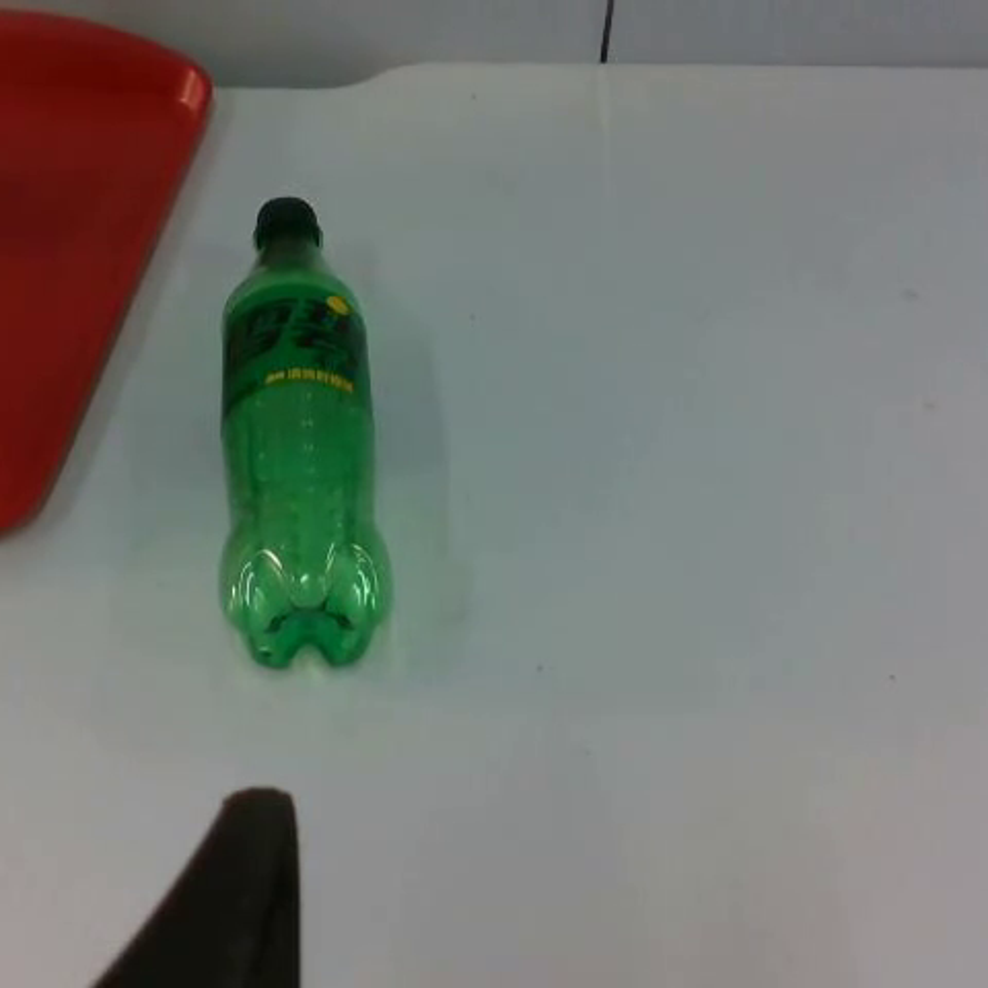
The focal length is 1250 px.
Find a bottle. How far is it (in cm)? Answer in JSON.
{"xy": [305, 575], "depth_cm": 43.7}
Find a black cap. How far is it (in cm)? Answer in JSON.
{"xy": [287, 217], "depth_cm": 57.2}
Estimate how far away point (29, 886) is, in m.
0.410
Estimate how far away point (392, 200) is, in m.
0.649
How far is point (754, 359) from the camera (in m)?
0.566
